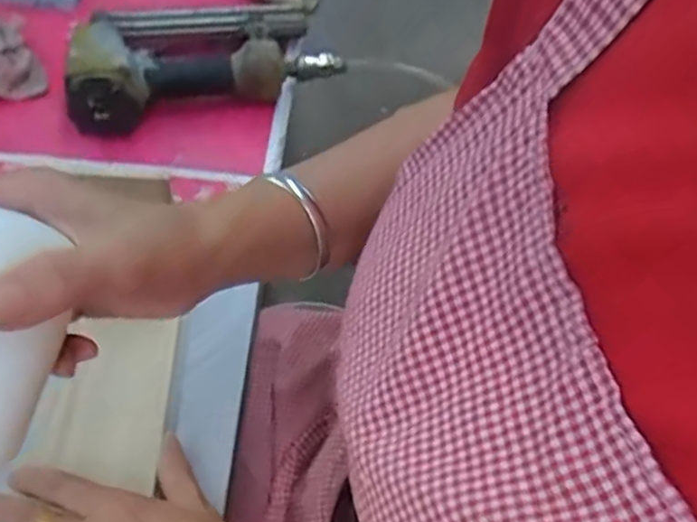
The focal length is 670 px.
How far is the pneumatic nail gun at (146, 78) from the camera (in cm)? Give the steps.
Edge pixels: (64, 78), (344, 62)
Actual span ≈ 26.6 cm
Apparent span = √((344 − 64)² + (78 − 62)²) = 280 px
Depth = focal length × actual span / apparent span = 670 × 26.6 / 280 = 63.6 cm
